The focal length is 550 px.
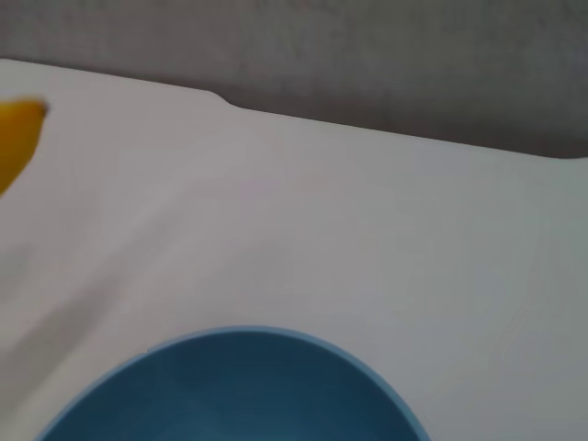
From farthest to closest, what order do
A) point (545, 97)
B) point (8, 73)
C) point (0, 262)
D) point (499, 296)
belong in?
point (8, 73) → point (545, 97) → point (0, 262) → point (499, 296)

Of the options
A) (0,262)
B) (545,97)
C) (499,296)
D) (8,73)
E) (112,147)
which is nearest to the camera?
(499,296)

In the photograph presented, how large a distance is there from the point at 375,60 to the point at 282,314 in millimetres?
282

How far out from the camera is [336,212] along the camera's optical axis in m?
0.433

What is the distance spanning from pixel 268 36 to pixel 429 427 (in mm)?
412

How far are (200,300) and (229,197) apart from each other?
0.399 ft

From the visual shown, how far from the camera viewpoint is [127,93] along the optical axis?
65.0 cm

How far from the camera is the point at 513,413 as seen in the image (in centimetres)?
28.4

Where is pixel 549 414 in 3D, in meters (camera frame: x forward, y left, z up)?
(0.282, -0.125, -0.097)

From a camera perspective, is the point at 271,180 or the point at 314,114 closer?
the point at 271,180

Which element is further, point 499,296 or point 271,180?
point 271,180

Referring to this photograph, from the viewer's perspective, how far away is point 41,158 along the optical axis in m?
0.535

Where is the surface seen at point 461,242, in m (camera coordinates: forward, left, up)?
(0.395, -0.114, -0.014)

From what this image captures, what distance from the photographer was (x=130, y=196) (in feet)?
1.546

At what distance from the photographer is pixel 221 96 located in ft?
2.092

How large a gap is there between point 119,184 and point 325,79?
22.4cm

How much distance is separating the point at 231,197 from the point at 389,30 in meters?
0.204

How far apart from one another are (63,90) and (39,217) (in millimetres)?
271

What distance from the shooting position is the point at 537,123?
48.8cm

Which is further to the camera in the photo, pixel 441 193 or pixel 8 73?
pixel 8 73

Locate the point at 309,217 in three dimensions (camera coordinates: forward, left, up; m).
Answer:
(0.430, -0.007, 0.003)

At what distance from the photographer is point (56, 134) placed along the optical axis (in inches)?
22.58

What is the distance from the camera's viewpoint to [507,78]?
475 mm
